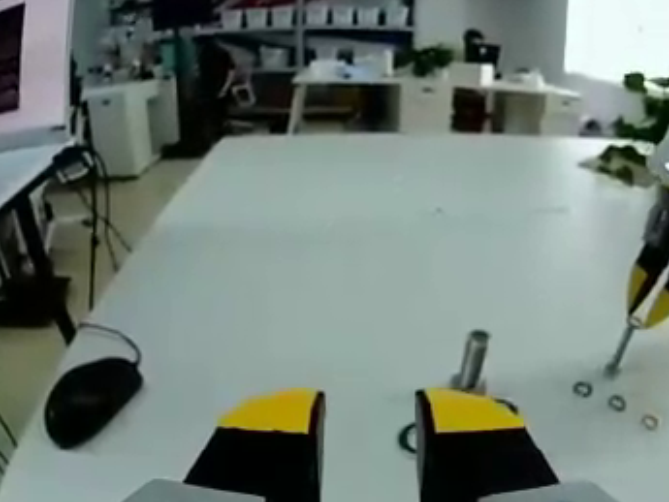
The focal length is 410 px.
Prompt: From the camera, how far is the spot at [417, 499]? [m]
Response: 0.250 m, roughly.

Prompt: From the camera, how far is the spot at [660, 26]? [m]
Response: 2.025 m, roughly.

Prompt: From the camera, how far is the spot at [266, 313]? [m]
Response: 0.455 m, roughly.

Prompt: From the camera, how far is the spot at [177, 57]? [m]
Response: 3.306 m, roughly.

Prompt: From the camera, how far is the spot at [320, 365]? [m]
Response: 0.382 m, roughly.

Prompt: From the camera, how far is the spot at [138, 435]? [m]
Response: 0.298 m, roughly.

